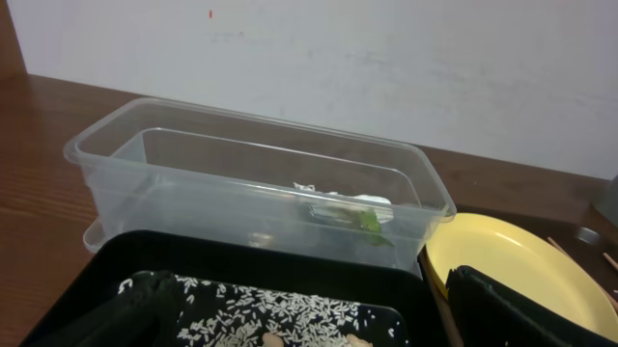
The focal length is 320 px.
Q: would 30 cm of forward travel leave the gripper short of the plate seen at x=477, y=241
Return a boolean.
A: false
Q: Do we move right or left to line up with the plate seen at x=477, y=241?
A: That's right.
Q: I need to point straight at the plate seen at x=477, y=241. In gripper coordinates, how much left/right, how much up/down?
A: Go 20.4 cm right and 17.1 cm down.
